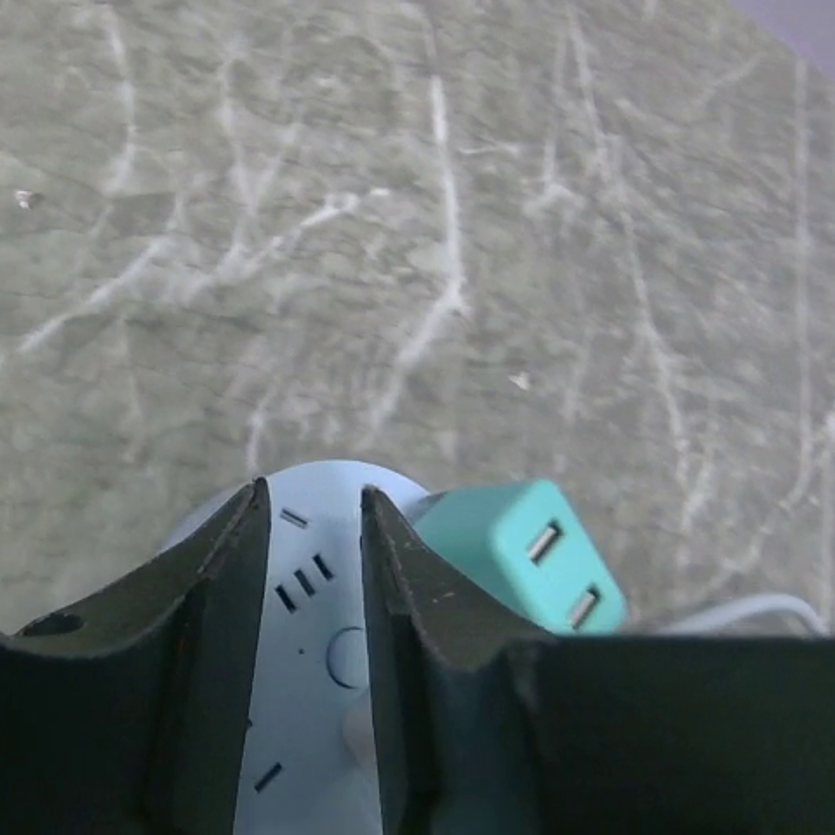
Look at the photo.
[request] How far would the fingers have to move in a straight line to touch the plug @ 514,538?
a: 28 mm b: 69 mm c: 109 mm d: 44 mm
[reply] d: 44 mm
